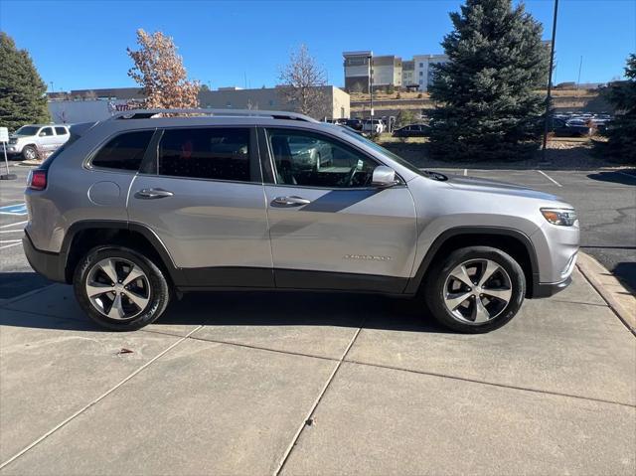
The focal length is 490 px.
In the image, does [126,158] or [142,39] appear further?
[142,39]

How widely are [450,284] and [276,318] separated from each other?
1.52m

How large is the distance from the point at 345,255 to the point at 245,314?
3.96ft

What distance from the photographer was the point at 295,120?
4055 mm

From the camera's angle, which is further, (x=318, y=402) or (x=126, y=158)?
(x=126, y=158)

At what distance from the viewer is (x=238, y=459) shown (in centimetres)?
256

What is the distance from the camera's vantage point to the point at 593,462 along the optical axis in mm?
2500

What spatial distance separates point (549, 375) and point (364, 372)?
1.25 meters

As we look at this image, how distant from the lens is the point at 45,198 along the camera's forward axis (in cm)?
405

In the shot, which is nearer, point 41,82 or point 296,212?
point 296,212

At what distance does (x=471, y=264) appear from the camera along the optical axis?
3.90 meters

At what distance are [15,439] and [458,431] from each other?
250 centimetres

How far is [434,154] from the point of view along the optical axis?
2311 centimetres

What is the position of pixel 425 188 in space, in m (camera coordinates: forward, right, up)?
(3.79, 0.83, 0.38)

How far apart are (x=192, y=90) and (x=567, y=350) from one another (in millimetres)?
21685

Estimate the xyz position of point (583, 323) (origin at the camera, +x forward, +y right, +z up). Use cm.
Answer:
(421, 226, -73)

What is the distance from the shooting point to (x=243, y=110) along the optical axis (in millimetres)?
4387

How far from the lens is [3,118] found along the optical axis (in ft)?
111

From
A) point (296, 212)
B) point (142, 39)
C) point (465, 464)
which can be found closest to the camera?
point (465, 464)

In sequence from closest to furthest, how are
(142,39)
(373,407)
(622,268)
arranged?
(373,407), (622,268), (142,39)

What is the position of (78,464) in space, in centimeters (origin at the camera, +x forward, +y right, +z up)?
(257, -125, -118)

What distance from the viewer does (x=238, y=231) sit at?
3871mm

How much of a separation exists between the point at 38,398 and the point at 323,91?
45.5 m
